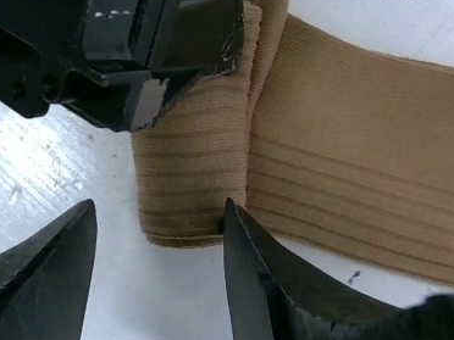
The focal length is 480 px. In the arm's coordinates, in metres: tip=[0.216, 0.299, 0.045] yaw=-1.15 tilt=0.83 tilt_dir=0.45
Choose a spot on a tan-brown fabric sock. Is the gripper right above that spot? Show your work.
Tan-brown fabric sock: pixel (413, 167)
Where the gripper would land: (161, 207)
Gap right in the image ≈ 0.095 m
Gap up in the image ≈ 0.013 m
Image right, in the arm's axes = (cos(yaw), sin(yaw)) = (cos(-1.15), sin(-1.15)) = (0.408, -0.913)
Image up, in the arm's axes = (-sin(yaw), cos(yaw)) = (0.913, 0.408)
Move = gap right × image right + gap up × image up = 0.095 × (0.408, -0.913) + 0.013 × (0.913, 0.408) = (0.051, -0.081) m
Target = tip + move = (0.216, 0.299) + (0.051, -0.081) = (0.267, 0.218) m
Length of the move = √(0.051² + (-0.081)²) = 0.096 m
Lined up (within 0.02 m)? 0.096 ≥ 0.02, so no
